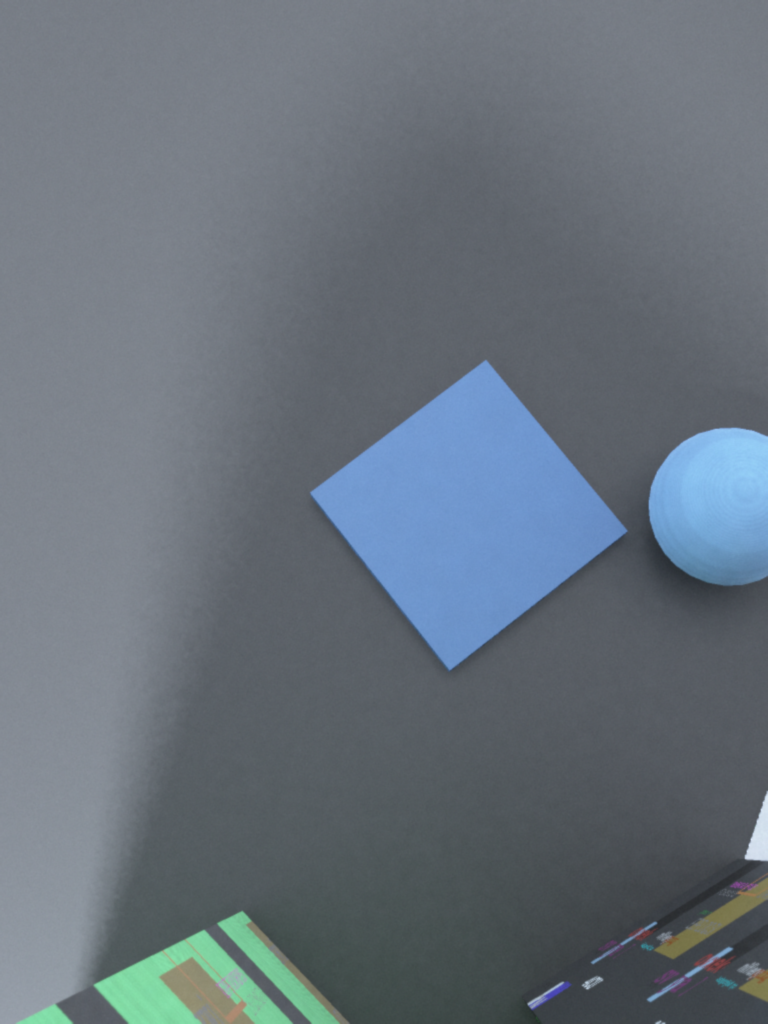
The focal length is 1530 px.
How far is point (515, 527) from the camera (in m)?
0.36
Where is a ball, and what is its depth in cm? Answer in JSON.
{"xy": [715, 506], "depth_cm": 33.4}
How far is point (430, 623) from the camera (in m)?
0.36
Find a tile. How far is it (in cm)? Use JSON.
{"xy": [468, 515], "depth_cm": 36.5}
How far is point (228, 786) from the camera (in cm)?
35.6
